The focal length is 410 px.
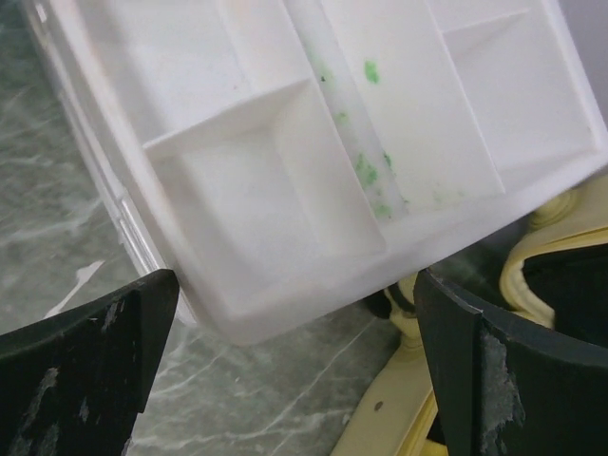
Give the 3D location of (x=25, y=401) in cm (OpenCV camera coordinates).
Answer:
(-4.8, 3.0, 7.1)

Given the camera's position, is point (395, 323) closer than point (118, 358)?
No

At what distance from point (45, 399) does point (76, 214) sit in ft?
0.914

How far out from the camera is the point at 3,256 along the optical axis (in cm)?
29.7

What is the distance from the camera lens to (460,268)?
453 mm

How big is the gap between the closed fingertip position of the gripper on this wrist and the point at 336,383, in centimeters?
27.5

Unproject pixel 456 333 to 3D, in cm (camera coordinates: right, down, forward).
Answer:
(3.9, 2.7, 10.5)

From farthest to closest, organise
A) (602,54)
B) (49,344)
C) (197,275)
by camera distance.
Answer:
1. (602,54)
2. (197,275)
3. (49,344)

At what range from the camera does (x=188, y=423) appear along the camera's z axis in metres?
0.333

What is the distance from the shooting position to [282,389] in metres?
0.368

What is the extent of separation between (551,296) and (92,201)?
1.318ft

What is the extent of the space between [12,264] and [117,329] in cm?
25.5

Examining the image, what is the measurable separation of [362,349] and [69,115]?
325 millimetres

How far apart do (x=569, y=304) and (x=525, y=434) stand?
0.353 metres

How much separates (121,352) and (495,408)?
0.089m

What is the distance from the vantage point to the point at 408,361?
14.10 inches

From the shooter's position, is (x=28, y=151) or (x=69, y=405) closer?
(x=69, y=405)

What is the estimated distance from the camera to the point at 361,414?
36.2 cm

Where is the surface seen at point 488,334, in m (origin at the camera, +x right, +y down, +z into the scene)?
(0.039, 0.023, 0.086)

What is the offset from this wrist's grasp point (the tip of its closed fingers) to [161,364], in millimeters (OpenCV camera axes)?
(-110, 91, 182)

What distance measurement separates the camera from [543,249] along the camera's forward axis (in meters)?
0.300

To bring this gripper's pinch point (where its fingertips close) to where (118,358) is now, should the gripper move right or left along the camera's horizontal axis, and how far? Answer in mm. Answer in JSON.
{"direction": "left", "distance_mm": 44}

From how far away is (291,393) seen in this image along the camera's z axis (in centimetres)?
37.1

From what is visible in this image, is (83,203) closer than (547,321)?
Yes

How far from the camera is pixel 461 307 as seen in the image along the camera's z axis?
10.1cm

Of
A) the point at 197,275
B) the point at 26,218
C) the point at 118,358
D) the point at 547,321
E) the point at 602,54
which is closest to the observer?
the point at 118,358

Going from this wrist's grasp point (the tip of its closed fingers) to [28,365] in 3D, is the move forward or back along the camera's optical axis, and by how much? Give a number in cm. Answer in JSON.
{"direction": "back", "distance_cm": 7.7}
